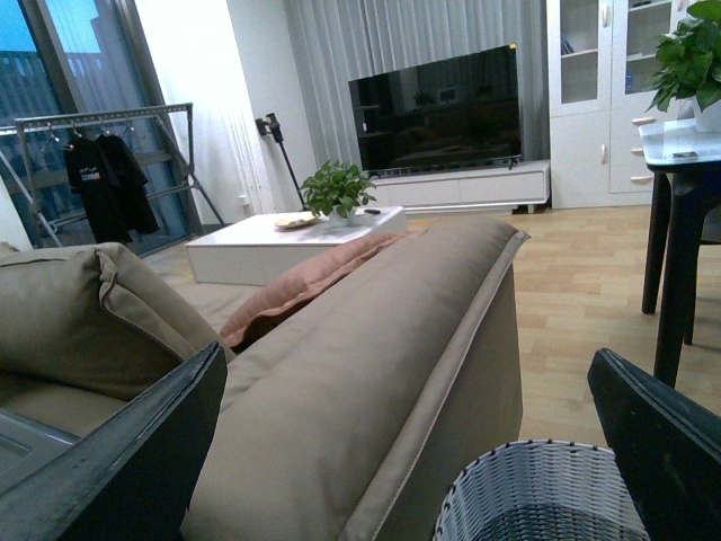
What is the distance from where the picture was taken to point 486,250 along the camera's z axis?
0.861 metres

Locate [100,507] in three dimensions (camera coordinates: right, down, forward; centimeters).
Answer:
(-3.5, 3.1, 6.0)

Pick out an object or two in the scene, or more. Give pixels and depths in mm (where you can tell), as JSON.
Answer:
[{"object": "coffee table", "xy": [282, 237]}, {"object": "dark table leg", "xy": [676, 271], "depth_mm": 1258}, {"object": "woven basket", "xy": [530, 496], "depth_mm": 725}, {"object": "TV", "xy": [439, 107]}]

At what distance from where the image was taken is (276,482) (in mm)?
360

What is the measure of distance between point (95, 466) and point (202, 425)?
0.083 ft

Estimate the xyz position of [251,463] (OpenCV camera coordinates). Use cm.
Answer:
(-8.9, 15.4, 36.8)

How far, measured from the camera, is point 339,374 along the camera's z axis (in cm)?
48.9

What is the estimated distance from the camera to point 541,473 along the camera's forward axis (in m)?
0.716

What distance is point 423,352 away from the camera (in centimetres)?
58.4

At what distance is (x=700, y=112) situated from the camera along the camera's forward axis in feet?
4.649

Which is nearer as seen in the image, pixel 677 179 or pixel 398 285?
pixel 398 285

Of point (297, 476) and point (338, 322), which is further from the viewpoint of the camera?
point (338, 322)

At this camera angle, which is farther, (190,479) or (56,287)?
(56,287)

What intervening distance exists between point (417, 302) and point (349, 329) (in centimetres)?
12.6

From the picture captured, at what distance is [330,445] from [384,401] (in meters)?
0.096

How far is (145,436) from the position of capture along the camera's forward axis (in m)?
0.069

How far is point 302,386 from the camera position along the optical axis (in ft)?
1.533
